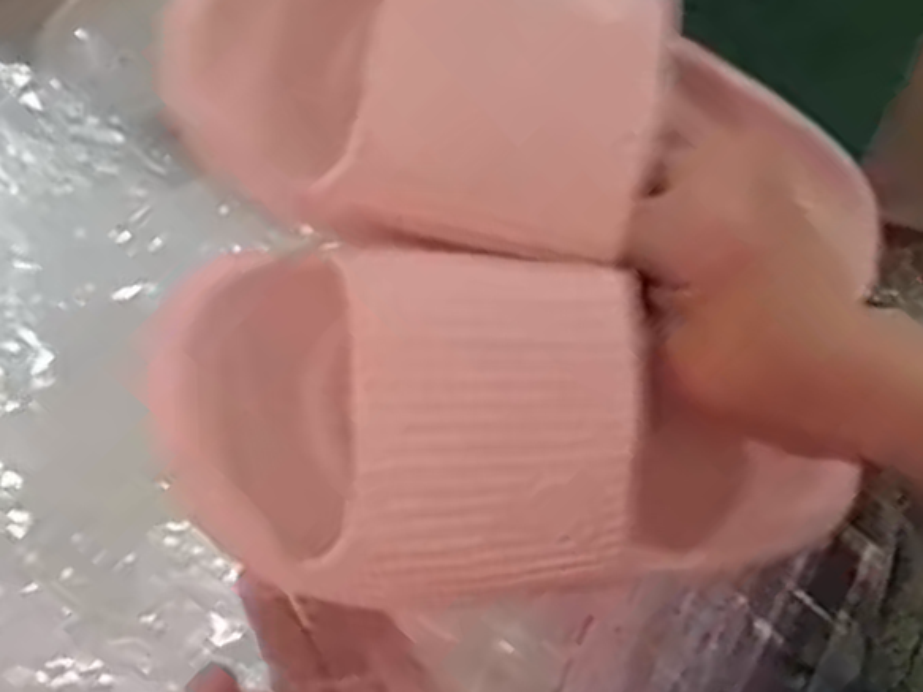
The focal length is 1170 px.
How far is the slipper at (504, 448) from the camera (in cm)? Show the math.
Opposite edges: (188, 505), (857, 467)
True size across the line of sight ≈ 20.9 cm
Apparent size = √((857 − 188)² + (505 − 467)²) = 670 px
Distance = focal length × true size ÷ apparent size = 1170 × 20.9 ÷ 670 = 36.5 cm
